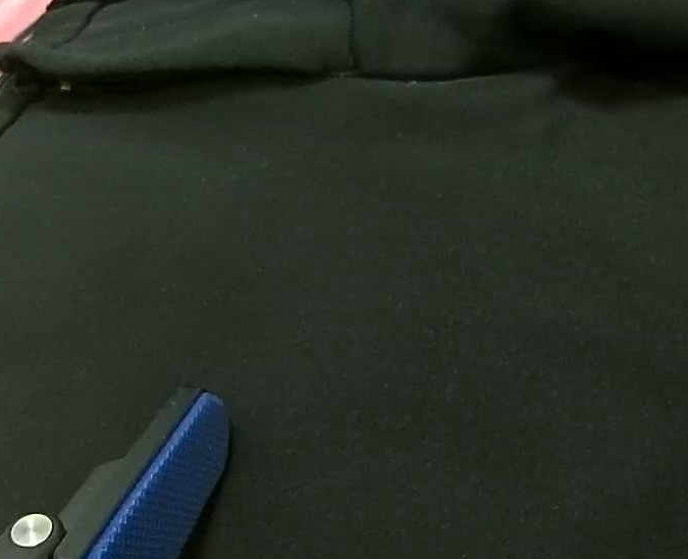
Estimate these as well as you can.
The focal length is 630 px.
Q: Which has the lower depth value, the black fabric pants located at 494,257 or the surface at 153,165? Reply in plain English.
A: The nearer one is the black fabric pants located at 494,257.
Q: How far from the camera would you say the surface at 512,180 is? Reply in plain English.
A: I'd say 13.2 cm.
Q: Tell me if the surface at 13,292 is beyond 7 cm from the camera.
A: yes
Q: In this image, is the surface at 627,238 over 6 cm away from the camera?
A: yes
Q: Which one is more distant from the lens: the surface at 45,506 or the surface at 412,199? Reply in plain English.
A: I think the surface at 412,199.
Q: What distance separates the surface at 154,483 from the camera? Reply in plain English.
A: 9.0 cm or so.
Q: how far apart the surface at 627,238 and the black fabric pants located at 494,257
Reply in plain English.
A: I'd say 2.7 cm.
